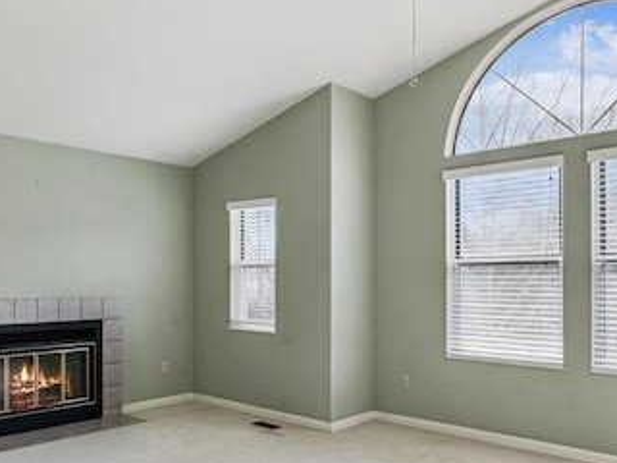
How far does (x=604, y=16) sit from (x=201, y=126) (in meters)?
3.23

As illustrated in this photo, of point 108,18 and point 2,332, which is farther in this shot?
point 2,332

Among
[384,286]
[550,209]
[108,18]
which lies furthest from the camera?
[384,286]

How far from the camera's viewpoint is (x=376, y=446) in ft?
13.9

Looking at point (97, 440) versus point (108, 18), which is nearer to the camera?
point (108, 18)

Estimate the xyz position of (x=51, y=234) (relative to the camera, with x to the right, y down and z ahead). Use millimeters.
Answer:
(-2212, 36, 4975)

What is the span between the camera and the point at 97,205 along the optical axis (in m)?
5.31

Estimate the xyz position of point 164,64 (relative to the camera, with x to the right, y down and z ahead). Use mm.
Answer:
(-1021, -1167, 4224)

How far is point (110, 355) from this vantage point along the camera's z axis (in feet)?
17.3

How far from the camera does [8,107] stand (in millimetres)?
4368

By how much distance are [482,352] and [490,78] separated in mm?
2154

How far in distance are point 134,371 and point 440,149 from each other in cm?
347

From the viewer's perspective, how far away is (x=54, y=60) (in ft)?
13.0

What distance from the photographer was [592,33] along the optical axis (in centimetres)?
425

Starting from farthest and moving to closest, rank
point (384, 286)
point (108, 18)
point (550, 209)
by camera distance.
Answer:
point (384, 286) → point (550, 209) → point (108, 18)

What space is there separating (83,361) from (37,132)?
2021 mm

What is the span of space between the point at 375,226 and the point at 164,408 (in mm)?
2677

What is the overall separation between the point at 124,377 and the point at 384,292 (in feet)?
8.44

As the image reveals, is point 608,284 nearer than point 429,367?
Yes

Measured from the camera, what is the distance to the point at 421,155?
4.97 m

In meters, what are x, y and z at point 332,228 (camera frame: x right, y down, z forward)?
(0.20, -0.01, 4.81)

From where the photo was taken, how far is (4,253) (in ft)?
15.3

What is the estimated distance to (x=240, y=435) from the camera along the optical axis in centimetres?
456
